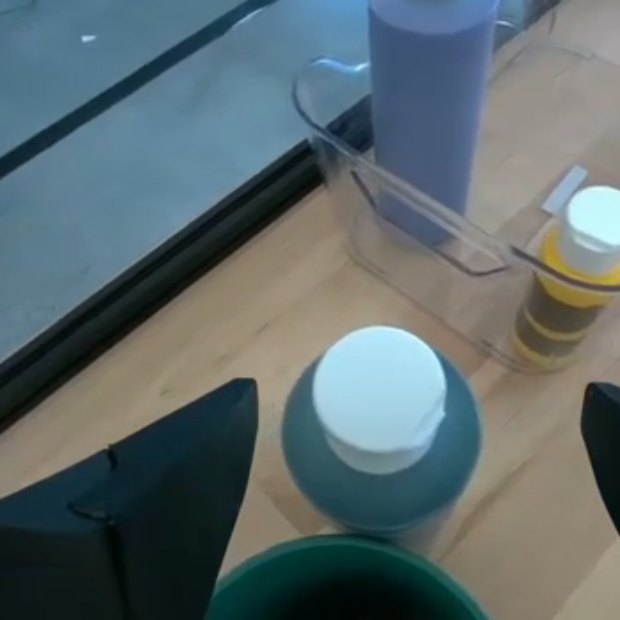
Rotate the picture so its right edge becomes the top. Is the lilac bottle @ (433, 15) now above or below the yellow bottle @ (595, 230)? below
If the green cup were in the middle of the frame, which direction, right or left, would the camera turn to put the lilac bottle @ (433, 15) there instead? right
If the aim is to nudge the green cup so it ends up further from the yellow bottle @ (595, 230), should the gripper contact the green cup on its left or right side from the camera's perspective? right
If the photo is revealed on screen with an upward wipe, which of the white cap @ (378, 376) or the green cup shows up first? the green cup
